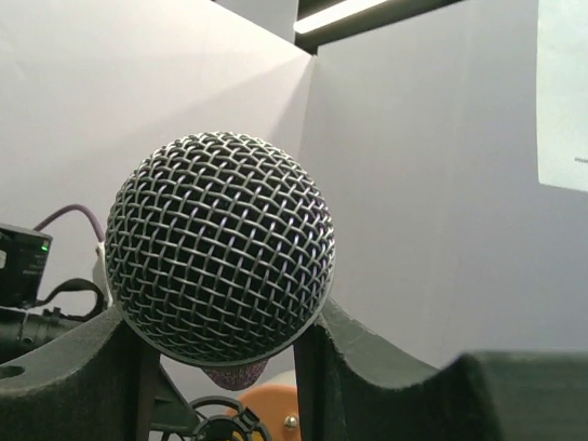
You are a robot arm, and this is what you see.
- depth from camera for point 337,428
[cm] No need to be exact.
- Close to 8 cm.
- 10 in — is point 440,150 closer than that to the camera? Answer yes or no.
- No.
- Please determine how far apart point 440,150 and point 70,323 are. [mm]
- About 692 mm.
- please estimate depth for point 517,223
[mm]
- Its depth is about 743 mm.
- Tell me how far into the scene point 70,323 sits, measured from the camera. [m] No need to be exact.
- The camera is 0.37 m from point 70,323.
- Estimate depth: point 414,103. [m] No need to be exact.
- I'd say 0.92 m.
